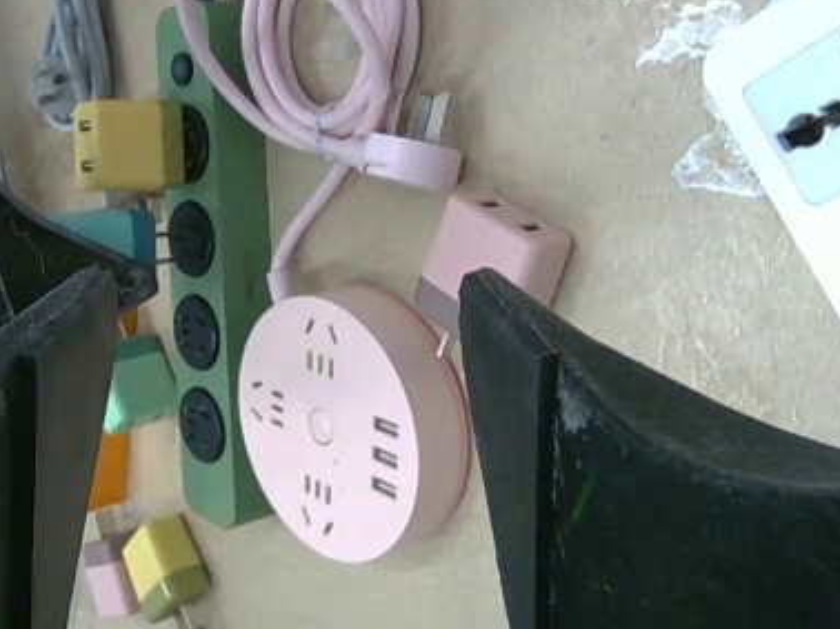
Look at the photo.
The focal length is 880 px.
If this image were shown on a transparent display and viewed from its back, is the plug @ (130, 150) to the left or right of the pink charger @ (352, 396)?
right
Turning the picture 90 degrees anticlockwise into portrait, which half would hold the plug, the top or bottom?
bottom
If a pointer moved straight across the picture from left to right, would it pass the green power strip before the pink charger?
yes
Pushing the green power strip from its left side in the image, would it travel toward the middle or the edge of the photo?
the middle
